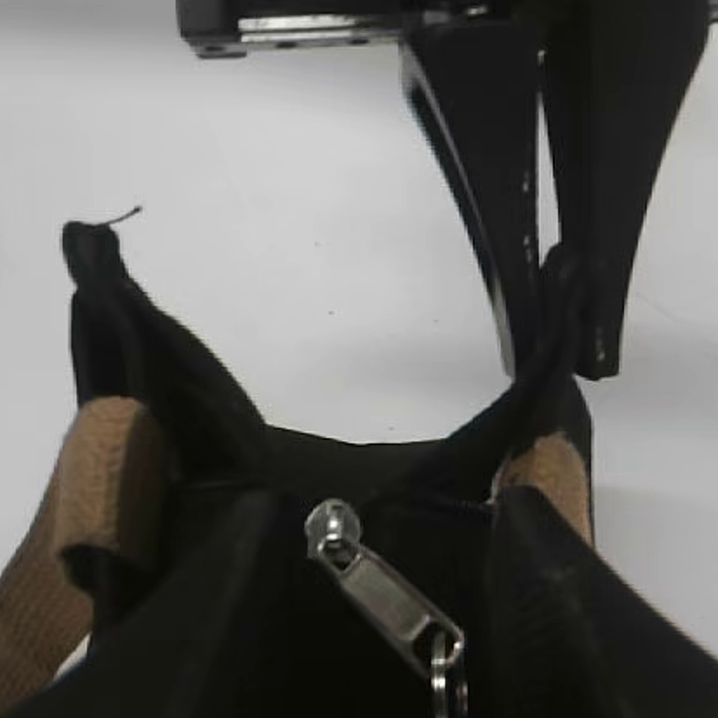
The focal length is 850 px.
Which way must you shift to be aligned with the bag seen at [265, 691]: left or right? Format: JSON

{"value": "left"}

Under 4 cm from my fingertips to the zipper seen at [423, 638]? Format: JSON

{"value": true}

